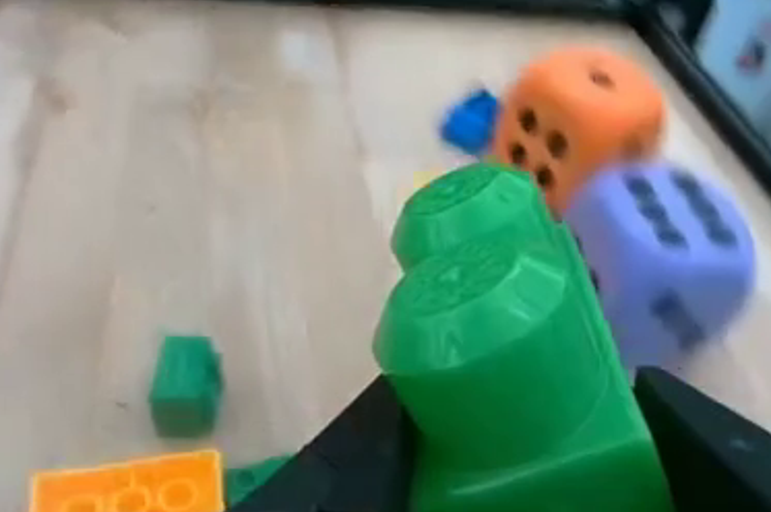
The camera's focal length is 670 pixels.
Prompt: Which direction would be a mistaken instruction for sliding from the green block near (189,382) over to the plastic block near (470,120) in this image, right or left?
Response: left

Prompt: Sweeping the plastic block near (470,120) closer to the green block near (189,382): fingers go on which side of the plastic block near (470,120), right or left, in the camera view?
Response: right

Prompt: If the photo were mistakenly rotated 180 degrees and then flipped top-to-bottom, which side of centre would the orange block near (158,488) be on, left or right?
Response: right

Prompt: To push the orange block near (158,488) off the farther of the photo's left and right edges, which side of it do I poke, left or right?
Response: left

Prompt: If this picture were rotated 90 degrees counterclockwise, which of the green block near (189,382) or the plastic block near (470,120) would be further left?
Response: the plastic block

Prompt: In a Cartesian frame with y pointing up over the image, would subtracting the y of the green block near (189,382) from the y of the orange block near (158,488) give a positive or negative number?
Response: negative

